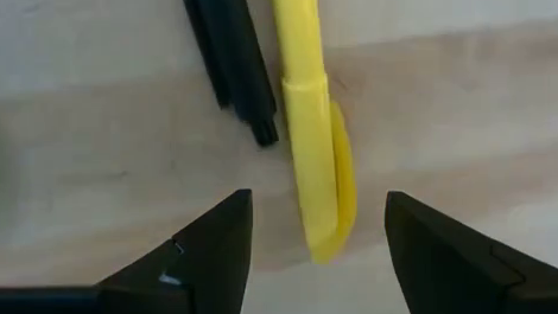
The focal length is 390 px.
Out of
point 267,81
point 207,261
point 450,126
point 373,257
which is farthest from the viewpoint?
point 373,257

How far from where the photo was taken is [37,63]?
9.2 centimetres

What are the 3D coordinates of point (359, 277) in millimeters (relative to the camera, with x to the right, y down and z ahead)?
(35, 53, 170)

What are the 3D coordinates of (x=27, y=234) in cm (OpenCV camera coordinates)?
(-7.8, 2.4, 12.0)

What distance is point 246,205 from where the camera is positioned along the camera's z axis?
0.315ft

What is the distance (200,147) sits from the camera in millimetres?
115

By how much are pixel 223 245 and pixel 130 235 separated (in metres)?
0.067

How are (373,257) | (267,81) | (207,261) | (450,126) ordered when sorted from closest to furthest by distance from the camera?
(207,261)
(267,81)
(450,126)
(373,257)

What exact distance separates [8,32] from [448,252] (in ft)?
0.345

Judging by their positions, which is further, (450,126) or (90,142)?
(450,126)

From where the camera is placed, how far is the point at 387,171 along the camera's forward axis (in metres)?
0.136

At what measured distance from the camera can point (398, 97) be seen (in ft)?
0.391

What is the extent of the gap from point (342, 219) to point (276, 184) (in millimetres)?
25

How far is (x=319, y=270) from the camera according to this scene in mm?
161

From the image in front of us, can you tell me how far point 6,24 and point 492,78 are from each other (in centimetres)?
13.6

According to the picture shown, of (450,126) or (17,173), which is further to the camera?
(450,126)

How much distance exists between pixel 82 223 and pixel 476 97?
134 mm

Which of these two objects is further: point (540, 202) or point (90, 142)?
point (540, 202)

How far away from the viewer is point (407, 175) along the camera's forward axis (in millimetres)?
139

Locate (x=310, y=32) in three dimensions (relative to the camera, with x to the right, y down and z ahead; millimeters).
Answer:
(8, -31, 94)

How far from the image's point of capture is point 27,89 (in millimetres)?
95

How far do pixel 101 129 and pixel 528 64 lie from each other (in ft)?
0.436

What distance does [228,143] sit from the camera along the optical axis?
11.6cm
